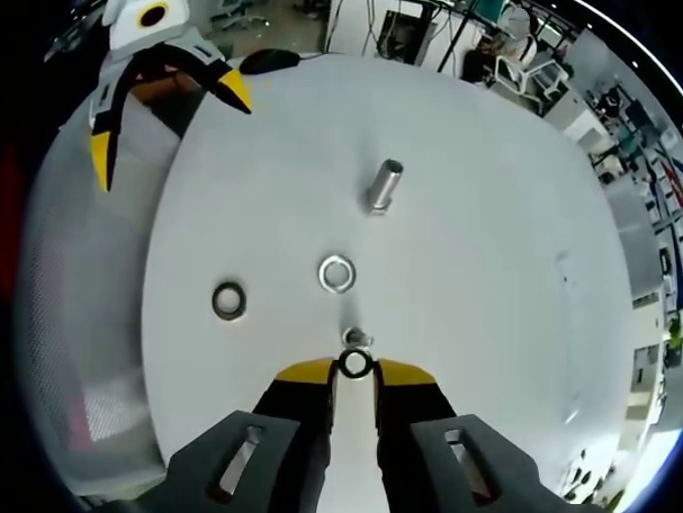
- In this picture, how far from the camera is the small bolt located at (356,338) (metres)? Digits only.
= 0.200
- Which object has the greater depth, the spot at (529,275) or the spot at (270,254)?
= spot at (529,275)
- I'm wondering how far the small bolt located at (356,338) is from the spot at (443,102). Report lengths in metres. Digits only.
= 0.420
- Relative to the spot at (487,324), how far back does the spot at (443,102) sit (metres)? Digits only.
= 0.119
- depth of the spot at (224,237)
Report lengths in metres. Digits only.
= 0.218
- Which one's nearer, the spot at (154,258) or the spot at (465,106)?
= spot at (154,258)
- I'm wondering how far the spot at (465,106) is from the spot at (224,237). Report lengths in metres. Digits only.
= 0.472
